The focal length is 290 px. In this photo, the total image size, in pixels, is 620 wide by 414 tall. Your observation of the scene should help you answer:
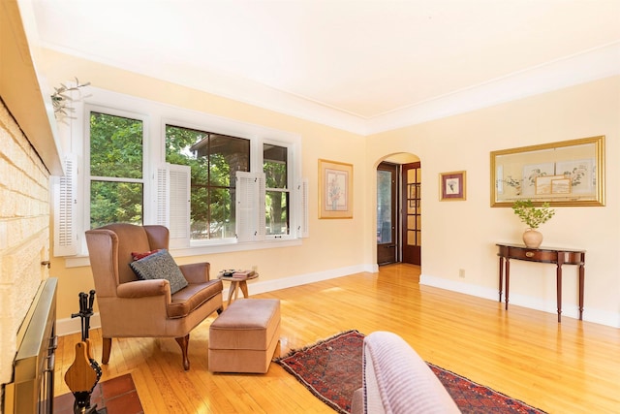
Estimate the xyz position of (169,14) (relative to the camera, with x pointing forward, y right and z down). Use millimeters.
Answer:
(2463, -1187, -1624)

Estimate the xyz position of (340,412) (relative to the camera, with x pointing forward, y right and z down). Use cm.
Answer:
(170, 18, 119)

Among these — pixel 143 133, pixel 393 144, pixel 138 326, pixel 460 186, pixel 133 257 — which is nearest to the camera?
pixel 138 326

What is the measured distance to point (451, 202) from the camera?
435 cm

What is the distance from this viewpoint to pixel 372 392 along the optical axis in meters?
0.53

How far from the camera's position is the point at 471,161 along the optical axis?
13.5ft

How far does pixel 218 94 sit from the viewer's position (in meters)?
3.74

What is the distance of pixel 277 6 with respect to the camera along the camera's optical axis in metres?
2.38

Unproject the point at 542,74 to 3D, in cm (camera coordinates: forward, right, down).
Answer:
(342, 273, -155)

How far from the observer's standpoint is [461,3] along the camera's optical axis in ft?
7.75

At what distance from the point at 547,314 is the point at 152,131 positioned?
4.89m

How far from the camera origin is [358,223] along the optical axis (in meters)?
5.52

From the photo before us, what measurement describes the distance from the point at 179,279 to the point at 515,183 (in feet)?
13.2

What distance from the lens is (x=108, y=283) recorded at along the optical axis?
7.10ft

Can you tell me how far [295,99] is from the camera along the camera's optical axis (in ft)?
14.3

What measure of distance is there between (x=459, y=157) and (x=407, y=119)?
1093mm

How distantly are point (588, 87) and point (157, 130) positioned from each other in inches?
187

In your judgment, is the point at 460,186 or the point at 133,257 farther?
the point at 460,186

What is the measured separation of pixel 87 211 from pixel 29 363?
104 inches

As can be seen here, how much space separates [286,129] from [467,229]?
301 cm

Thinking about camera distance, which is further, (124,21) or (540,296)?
(540,296)

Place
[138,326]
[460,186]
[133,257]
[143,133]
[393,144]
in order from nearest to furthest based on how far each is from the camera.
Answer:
[138,326]
[133,257]
[143,133]
[460,186]
[393,144]

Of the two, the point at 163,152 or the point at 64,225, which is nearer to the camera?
the point at 64,225
